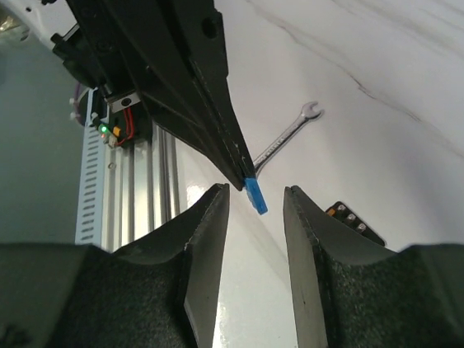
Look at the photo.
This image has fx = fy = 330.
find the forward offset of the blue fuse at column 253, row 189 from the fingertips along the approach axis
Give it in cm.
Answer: 1cm.
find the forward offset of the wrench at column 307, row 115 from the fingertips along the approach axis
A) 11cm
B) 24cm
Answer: B) 24cm
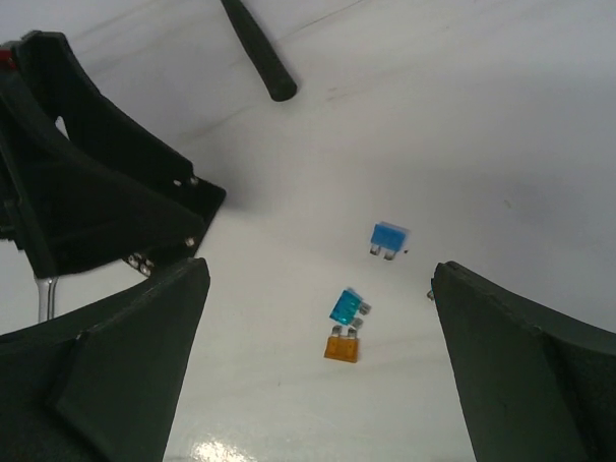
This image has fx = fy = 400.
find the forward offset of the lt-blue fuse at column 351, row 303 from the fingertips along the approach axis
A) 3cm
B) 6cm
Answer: A) 3cm
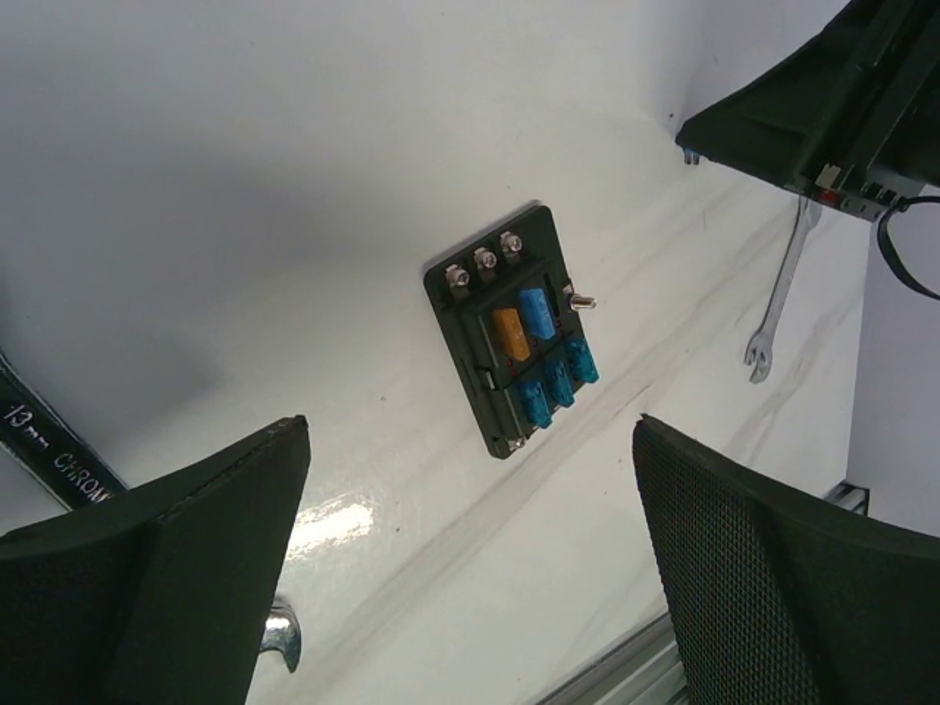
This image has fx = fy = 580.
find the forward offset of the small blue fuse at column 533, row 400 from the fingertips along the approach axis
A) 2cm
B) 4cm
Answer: B) 4cm
